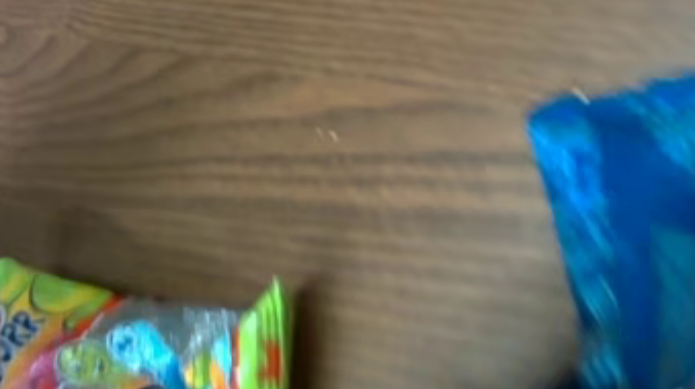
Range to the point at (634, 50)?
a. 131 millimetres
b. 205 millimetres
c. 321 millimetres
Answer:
b. 205 millimetres
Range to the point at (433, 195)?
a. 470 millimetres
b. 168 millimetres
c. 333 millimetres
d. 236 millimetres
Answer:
d. 236 millimetres
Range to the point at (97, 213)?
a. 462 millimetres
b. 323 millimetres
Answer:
b. 323 millimetres
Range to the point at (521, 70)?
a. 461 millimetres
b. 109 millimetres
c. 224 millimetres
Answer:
c. 224 millimetres
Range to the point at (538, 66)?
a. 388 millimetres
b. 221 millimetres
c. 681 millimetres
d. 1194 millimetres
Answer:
b. 221 millimetres
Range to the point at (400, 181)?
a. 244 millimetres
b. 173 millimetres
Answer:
a. 244 millimetres
